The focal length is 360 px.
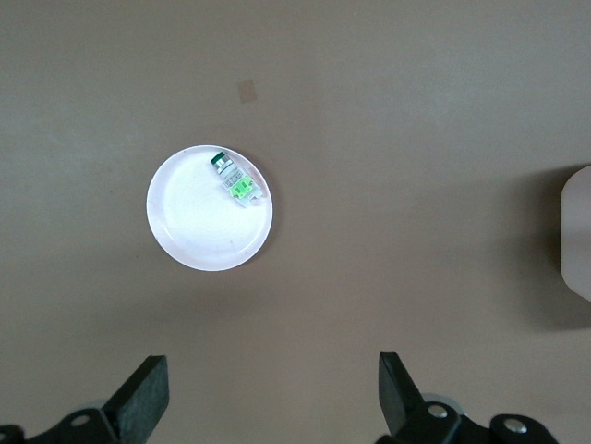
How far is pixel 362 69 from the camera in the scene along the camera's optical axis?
0.50 m

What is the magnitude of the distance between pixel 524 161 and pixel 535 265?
6.28 inches

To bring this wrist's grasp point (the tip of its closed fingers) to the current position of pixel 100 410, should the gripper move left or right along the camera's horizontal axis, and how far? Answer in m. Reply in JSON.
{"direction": "left", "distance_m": 0.051}

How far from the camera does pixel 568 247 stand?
20.06 inches

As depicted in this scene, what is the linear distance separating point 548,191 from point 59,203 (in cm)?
73.6

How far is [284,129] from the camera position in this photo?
517 mm

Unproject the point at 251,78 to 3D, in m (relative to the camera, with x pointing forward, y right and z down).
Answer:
(0.505, -0.066, -0.209)

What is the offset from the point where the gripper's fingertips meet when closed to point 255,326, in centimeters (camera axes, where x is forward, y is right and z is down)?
(40.8, -5.9, 9.9)

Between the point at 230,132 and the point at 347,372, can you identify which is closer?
the point at 230,132

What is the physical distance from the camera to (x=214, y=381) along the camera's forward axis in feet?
1.94

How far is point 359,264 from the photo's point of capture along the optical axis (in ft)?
1.80

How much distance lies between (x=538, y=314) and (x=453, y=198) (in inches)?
9.23

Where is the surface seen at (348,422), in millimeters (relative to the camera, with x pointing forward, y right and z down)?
(599, 84, 330)

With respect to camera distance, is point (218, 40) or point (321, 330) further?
point (321, 330)

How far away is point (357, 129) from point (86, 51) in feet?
1.32

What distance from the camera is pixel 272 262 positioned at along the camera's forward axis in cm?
55.2

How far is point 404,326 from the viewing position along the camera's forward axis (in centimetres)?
56.5

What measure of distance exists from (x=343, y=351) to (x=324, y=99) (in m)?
0.39

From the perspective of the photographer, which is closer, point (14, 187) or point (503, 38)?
point (503, 38)

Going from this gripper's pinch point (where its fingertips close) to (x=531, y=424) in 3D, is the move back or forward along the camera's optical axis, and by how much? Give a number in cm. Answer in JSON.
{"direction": "back", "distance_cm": 7.0}

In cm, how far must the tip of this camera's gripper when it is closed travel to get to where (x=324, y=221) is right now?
38.4

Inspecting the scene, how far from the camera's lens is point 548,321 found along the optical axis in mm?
558

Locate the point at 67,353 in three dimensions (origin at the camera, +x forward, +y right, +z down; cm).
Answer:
(58.8, -38.3, 21.2)

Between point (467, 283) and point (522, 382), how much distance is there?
19.7cm

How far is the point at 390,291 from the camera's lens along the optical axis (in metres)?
0.56
